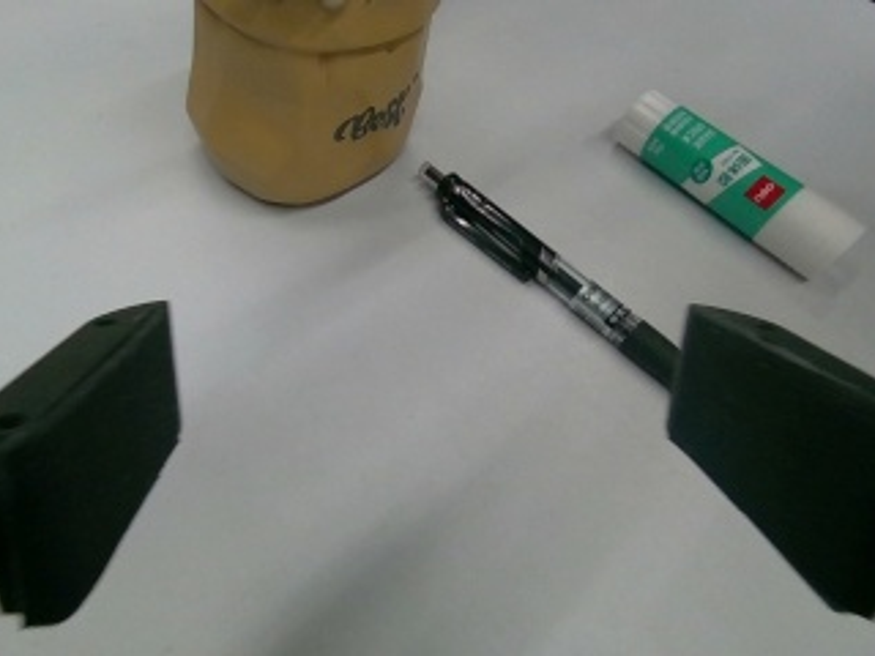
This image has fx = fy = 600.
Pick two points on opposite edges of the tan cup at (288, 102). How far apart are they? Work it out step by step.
Physical size ≈ 8.0 cm
Edge pixels: (187, 102), (416, 102)
Apparent size = 416 − 187 = 229 px
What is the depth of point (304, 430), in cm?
16.6
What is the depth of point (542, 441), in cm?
17.4
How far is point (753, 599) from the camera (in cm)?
15.6
